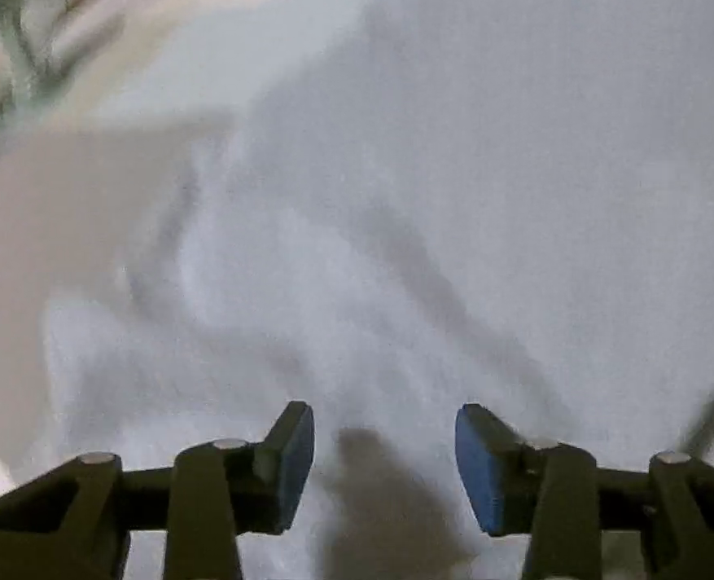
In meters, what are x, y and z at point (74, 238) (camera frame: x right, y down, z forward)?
(-0.178, -0.032, 0.351)

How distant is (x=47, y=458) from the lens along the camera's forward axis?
0.783ft

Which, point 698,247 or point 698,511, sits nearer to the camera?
point 698,511

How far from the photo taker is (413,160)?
9.75 inches

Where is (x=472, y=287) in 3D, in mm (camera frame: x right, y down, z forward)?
(38, -1, 199)

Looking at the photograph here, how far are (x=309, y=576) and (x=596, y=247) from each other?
135 mm

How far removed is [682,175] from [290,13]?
1.138ft

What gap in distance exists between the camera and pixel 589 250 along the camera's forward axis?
187 mm

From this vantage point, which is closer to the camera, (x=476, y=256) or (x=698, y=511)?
(x=698, y=511)

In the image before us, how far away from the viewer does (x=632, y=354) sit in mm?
160

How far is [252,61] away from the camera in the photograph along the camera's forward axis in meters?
0.403

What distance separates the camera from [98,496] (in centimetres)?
8.3

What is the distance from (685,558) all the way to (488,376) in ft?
0.383

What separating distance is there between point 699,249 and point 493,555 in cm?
11.1

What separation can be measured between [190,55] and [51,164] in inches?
5.77

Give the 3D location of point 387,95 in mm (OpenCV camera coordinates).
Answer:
(14, -91, 274)

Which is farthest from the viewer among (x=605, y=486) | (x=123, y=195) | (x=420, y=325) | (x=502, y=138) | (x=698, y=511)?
(x=123, y=195)

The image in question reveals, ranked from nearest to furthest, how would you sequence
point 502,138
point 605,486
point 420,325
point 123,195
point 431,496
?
1. point 605,486
2. point 431,496
3. point 420,325
4. point 502,138
5. point 123,195

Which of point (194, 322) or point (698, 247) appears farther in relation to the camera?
point (194, 322)

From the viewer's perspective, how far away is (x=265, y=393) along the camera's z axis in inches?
7.99

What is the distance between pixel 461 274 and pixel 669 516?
13.7 centimetres

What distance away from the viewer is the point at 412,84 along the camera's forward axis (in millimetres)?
275

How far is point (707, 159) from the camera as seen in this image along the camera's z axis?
0.609 feet
